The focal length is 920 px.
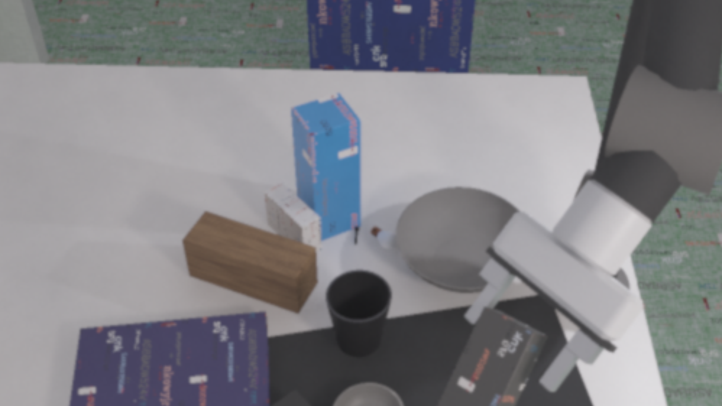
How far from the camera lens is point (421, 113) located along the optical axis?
5.002ft

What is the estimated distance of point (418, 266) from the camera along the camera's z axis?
1.272 metres

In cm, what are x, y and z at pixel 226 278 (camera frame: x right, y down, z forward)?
(-17.7, 9.9, 124.9)

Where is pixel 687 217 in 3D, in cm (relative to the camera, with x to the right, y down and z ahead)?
(89.1, 4.1, 244.7)

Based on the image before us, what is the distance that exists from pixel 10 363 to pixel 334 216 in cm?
44.7

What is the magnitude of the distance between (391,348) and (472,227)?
237mm

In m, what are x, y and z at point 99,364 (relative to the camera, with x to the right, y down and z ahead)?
(-0.315, 0.196, 1.159)

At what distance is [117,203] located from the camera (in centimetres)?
138.3

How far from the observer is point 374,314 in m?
1.206

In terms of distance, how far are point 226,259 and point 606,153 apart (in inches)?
24.88

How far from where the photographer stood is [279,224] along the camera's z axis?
4.309 ft

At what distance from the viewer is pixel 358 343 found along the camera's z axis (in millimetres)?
1159

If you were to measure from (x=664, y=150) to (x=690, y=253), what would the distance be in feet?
5.891

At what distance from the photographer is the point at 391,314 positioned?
1.237 metres

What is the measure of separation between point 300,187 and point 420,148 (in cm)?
25.0

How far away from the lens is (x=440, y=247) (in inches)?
51.69

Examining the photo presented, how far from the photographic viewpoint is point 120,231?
134.4 centimetres
